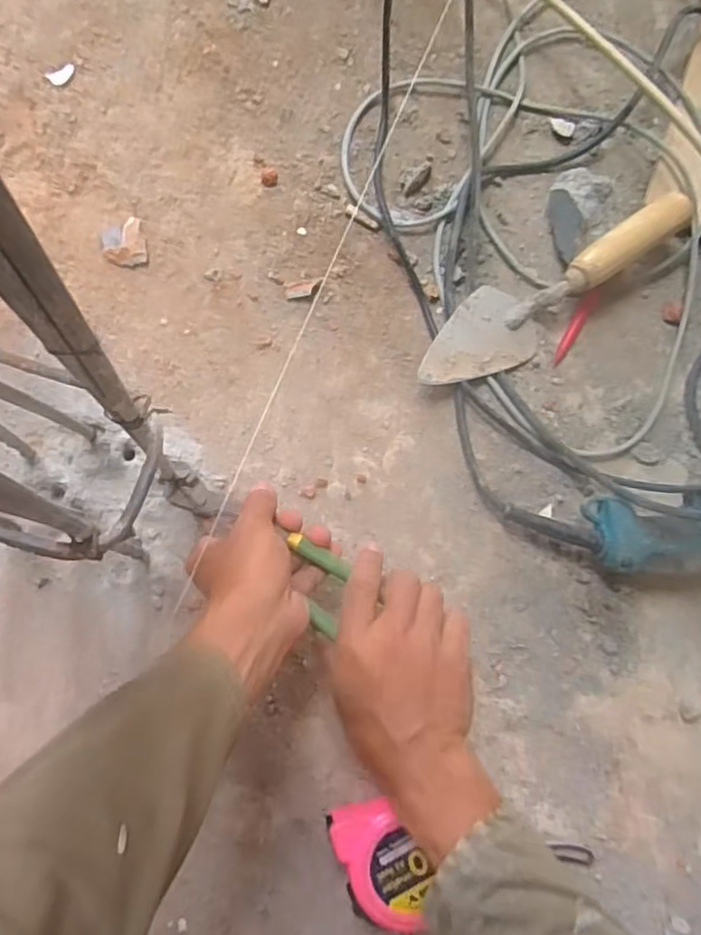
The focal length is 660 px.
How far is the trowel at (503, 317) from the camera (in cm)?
56.5
